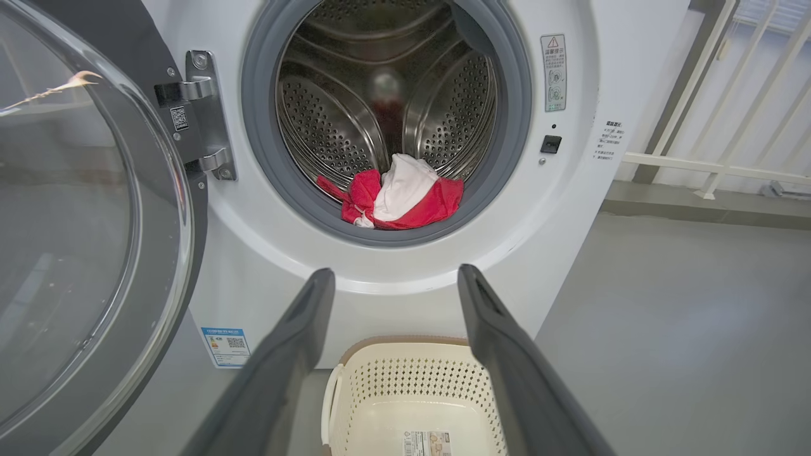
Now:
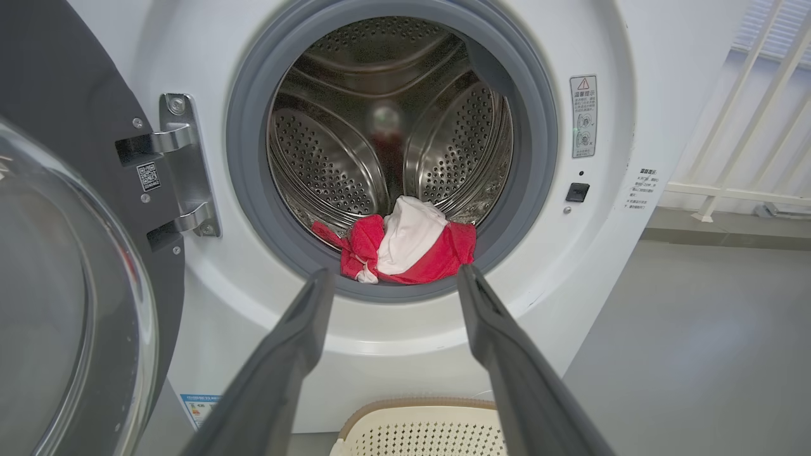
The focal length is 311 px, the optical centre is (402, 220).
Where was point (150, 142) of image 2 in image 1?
[179, 91]
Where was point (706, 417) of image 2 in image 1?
[685, 373]
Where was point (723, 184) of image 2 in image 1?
[726, 161]
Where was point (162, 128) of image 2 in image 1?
[188, 79]
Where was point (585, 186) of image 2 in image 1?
[558, 138]
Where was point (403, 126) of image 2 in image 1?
[402, 93]
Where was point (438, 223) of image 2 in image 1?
[429, 177]
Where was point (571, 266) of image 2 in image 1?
[546, 214]
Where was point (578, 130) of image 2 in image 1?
[549, 86]
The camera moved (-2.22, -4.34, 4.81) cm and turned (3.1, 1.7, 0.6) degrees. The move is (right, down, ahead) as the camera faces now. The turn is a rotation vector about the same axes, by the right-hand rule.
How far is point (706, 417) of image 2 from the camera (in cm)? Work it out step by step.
In image 1: (685, 373)
Lens distortion: too large to triangulate
Depth ≈ 58.0 cm
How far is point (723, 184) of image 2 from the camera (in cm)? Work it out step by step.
In image 1: (726, 161)
Lens distortion: too large to triangulate
Depth ≈ 119.4 cm
